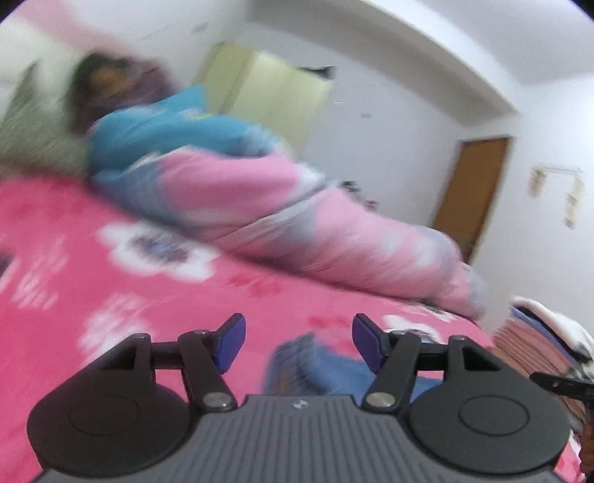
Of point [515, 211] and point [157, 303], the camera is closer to point [157, 303].
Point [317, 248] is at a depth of 66.2 cm.
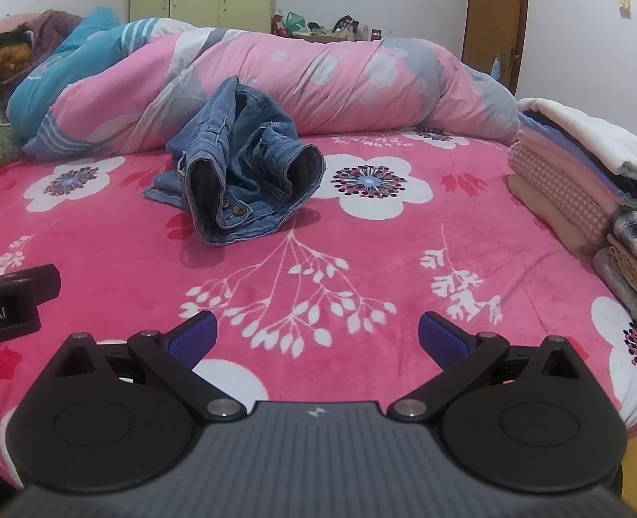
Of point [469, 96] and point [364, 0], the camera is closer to point [469, 96].
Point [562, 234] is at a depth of 44.3 cm.
